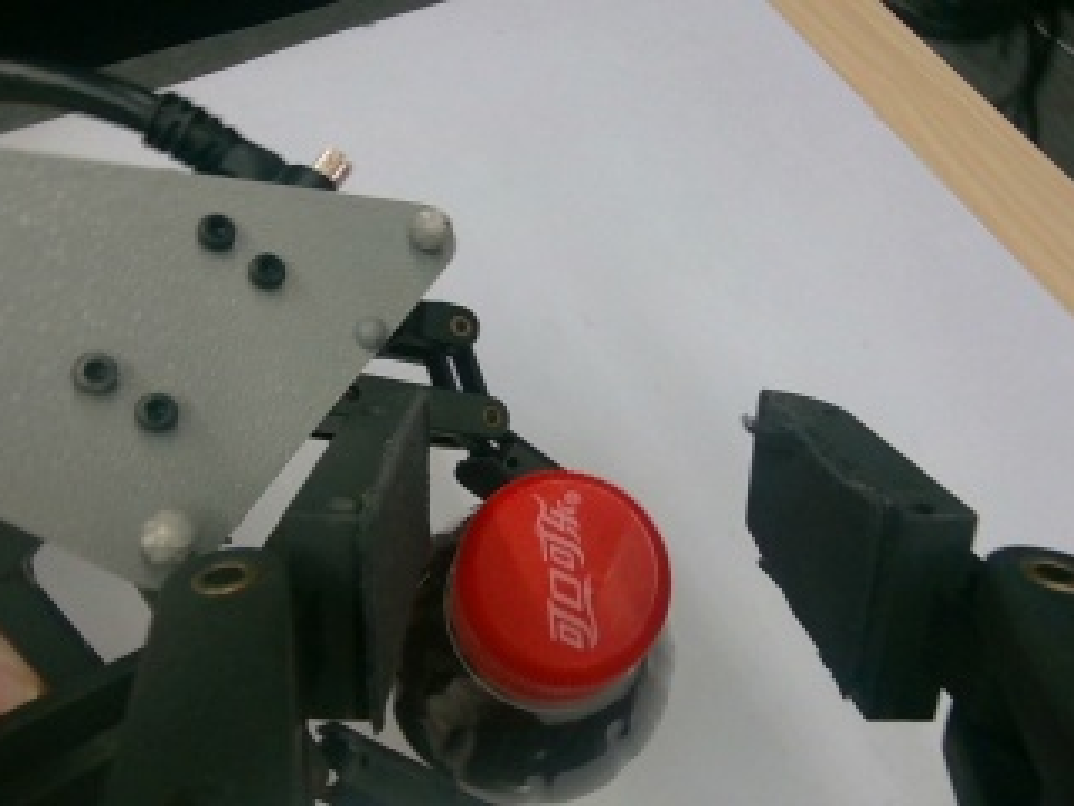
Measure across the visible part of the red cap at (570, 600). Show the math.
Physical size ~ 3.2 cm
Endpoints: (462, 535), (649, 648)
Apparent size = sqrt((649 - 462)**2 + (648 - 535)**2) = 218 px
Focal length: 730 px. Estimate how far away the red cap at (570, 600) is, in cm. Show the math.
Depth = focal length * physical size / apparent size = 730 * 3.2 / 218 = 10.7 cm
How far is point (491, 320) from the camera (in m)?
0.36
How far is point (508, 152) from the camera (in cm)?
40.3
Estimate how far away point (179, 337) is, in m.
0.09
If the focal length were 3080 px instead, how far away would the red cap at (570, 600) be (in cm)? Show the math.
Depth = focal length * physical size / apparent size = 3080 * 3.2 / 218 = 45.2 cm
